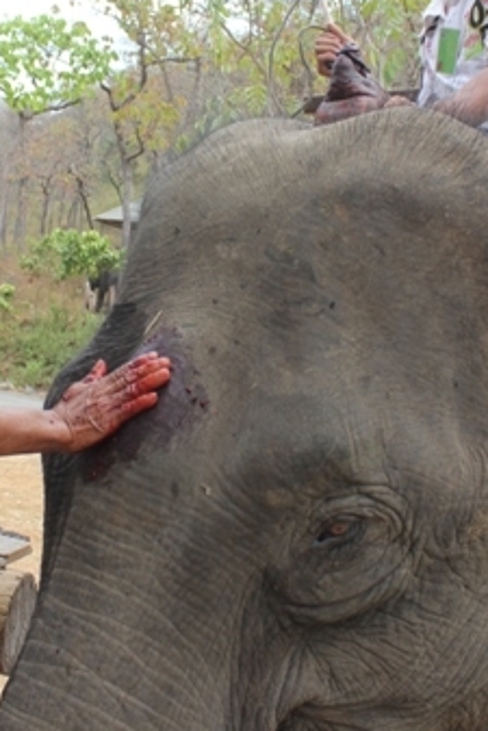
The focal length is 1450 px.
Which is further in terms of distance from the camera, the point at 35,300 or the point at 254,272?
the point at 35,300

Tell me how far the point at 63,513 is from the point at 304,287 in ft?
1.72

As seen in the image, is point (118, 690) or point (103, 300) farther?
point (103, 300)

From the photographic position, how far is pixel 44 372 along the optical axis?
1841 cm

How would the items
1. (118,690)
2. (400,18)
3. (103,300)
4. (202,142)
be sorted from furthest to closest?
(103,300), (400,18), (202,142), (118,690)

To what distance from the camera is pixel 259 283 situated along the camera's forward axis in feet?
7.52

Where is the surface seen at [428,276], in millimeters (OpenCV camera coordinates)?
(293, -142, 2308)

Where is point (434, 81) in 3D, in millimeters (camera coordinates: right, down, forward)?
(491, -730, 3705)

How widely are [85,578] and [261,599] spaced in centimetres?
28

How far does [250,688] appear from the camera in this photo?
2246 mm

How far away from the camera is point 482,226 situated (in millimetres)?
2330

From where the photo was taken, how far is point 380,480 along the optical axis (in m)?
2.20

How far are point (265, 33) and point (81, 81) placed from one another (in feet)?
41.5

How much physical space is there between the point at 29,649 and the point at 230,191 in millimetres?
818

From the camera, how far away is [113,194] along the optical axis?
36.7 m

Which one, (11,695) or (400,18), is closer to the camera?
(11,695)

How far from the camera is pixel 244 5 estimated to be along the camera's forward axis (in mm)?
12673

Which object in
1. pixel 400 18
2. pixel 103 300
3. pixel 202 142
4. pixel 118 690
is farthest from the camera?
pixel 103 300

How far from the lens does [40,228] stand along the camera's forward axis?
37.1 metres

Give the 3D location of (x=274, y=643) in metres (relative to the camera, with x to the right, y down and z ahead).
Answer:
(0.05, 0.43, 2.26)

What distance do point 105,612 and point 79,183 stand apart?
25.0 meters

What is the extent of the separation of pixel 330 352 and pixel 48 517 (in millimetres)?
553

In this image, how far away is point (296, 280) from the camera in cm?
228
